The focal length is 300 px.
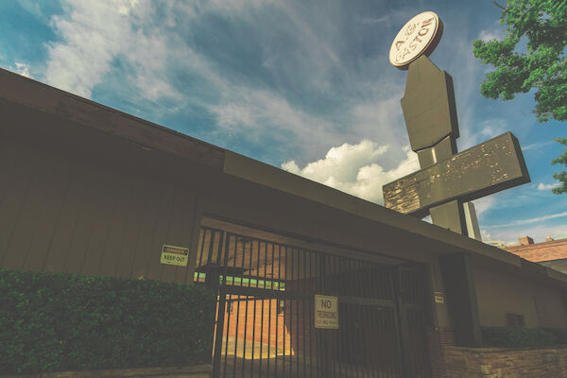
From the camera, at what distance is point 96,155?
14.3ft

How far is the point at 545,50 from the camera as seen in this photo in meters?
10.8

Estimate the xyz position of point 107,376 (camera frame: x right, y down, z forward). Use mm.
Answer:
(-1955, 2080, 3316)

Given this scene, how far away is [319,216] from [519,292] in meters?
12.4

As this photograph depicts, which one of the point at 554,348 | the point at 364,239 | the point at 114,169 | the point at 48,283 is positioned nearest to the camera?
the point at 48,283

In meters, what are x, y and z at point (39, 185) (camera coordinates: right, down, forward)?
(-3.35, -0.05, 4.10)

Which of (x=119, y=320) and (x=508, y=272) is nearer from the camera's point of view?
(x=119, y=320)

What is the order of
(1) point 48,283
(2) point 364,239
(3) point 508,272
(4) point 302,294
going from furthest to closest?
1. (3) point 508,272
2. (2) point 364,239
3. (4) point 302,294
4. (1) point 48,283

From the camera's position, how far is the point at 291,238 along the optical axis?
25.5 feet

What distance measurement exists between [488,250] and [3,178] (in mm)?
11684

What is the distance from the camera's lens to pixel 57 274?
131 inches

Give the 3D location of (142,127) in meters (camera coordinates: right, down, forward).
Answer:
(-1.92, -0.84, 4.05)

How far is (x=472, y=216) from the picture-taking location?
222ft

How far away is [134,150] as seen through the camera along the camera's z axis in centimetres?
416

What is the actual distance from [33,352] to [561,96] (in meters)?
15.5

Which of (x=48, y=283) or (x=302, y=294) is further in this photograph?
(x=302, y=294)

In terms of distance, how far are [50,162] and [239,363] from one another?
9324 mm

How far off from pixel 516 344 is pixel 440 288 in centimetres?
251

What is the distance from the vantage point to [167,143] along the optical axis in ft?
13.8

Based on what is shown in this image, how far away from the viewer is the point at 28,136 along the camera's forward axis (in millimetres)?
4008

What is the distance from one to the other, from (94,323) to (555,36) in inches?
614

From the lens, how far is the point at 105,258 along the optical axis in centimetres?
431

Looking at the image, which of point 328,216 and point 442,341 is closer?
point 328,216
